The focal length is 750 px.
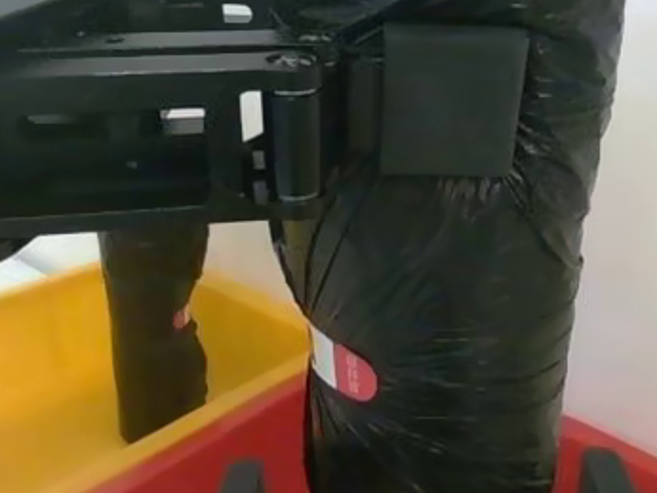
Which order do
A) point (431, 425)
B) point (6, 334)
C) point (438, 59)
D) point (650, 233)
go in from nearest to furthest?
point (438, 59) < point (431, 425) < point (650, 233) < point (6, 334)

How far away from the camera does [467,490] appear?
0.125 m

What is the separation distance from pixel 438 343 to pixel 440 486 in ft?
0.093

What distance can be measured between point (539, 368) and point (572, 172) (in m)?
0.032

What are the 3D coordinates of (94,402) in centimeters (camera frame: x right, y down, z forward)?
(-14.0, 9.4, 45.5)

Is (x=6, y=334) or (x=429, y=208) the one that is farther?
(x=6, y=334)

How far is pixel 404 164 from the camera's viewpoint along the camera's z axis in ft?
0.337

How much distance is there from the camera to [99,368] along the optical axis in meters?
0.482

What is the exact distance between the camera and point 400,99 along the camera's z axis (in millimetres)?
100

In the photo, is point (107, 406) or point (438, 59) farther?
point (107, 406)

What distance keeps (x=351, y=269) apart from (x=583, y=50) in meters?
0.045

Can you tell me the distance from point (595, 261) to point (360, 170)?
0.246 m

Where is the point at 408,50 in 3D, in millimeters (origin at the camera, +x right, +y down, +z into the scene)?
(10, -25, 98)

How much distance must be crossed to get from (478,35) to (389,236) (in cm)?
3.0

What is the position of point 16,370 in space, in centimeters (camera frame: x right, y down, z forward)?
(-17.9, 7.2, 44.2)

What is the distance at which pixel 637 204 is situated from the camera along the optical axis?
307mm

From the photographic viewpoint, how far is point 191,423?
0.322 meters

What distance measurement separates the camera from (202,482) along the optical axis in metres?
0.316

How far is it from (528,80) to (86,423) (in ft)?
1.291

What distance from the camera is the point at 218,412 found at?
13.03 inches

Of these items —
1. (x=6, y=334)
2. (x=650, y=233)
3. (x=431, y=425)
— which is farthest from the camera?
(x=6, y=334)

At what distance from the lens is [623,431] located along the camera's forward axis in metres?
0.333

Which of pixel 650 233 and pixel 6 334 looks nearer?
pixel 650 233
